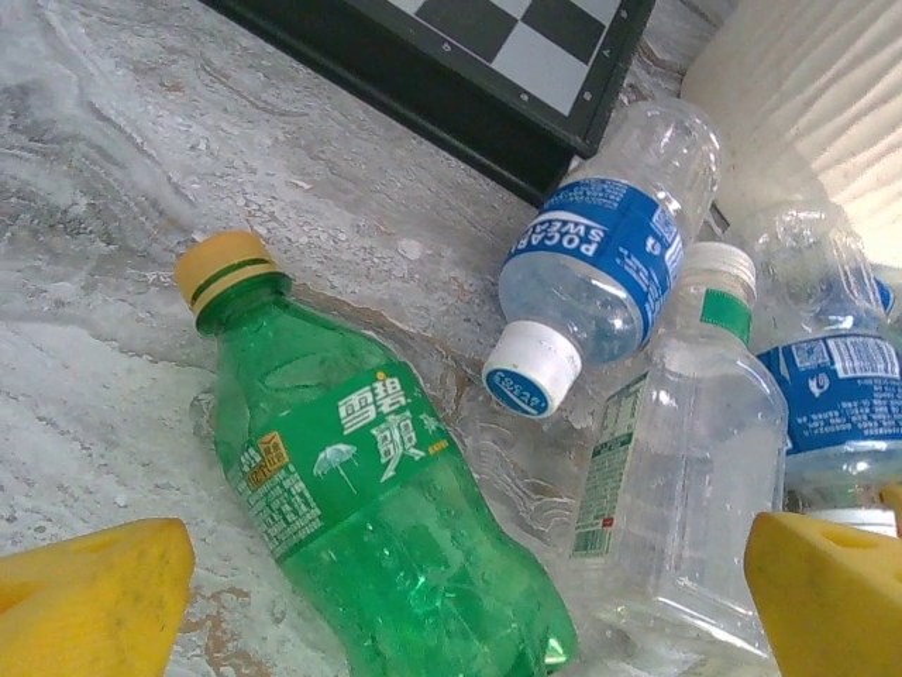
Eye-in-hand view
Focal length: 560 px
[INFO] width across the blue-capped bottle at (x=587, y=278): 0.058 m
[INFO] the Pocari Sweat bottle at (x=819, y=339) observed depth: 0.232 m
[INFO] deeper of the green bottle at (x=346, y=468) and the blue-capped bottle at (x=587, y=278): the blue-capped bottle
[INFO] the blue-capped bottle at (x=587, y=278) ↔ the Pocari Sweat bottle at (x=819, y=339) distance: 0.118 m
